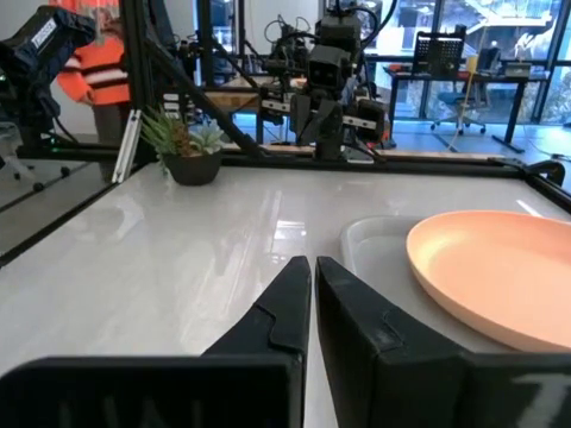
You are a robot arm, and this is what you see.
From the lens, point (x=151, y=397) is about 0.1 feet away.
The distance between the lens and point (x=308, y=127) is 1.7 feet.
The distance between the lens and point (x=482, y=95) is 14.6 feet.
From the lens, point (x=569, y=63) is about 14.1 feet away.
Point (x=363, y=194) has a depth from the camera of 2.1 feet.
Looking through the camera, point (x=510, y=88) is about 14.5 feet away.
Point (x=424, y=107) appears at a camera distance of 14.9 feet.
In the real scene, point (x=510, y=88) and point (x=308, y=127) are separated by 15.9 feet, point to point.
